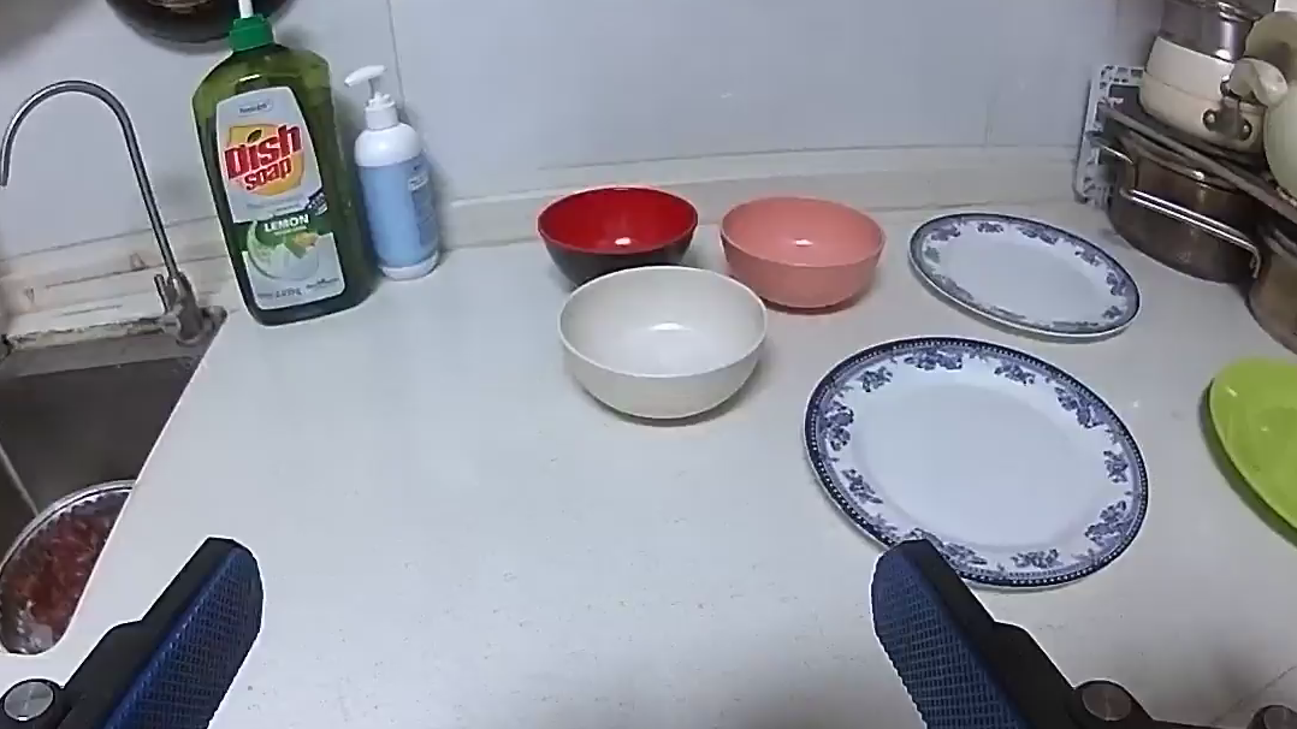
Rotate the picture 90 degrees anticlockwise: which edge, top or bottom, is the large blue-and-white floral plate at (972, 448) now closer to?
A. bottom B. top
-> B
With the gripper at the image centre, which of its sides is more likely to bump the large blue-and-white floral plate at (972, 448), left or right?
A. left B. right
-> B
